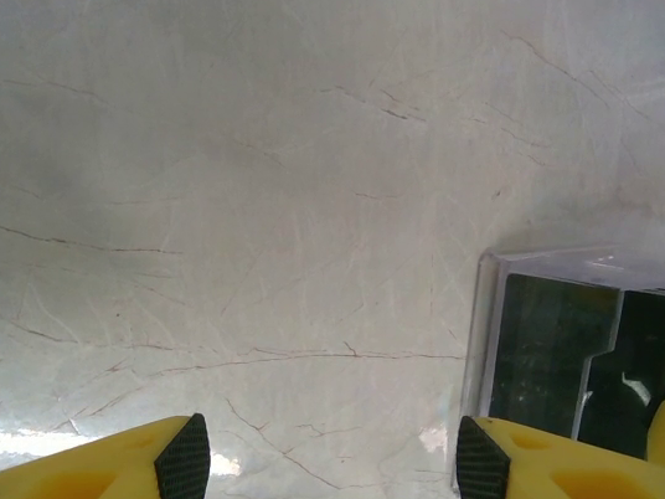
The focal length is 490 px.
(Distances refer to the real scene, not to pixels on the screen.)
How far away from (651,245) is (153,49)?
10.02 inches

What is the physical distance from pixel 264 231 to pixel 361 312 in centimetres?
4.6

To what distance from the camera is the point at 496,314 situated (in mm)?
199

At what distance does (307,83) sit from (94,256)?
0.073 meters

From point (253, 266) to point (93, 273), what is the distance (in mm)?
42

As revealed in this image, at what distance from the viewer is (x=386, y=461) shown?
0.183 metres

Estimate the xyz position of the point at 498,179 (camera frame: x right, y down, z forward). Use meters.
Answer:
(0.063, -0.026, 0.184)

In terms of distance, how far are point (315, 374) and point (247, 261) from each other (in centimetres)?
4.6

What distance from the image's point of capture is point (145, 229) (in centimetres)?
12.3

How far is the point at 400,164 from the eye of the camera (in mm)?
160

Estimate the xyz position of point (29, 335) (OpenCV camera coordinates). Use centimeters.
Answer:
(-7.2, 2.0, 11.3)

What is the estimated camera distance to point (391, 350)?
173 millimetres

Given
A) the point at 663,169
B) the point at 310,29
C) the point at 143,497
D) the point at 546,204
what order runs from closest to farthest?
the point at 143,497
the point at 310,29
the point at 546,204
the point at 663,169

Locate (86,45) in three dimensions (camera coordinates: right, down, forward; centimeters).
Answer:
(-5.5, -4.6, 10.9)

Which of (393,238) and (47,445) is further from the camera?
(393,238)

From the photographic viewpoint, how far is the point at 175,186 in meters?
0.124

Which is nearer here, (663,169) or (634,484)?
(634,484)

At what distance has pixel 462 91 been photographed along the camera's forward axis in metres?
0.167

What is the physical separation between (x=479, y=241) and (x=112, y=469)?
151mm

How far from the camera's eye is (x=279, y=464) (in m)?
0.158

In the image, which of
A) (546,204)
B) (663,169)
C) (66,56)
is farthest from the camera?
(663,169)

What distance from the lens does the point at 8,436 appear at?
0.377ft
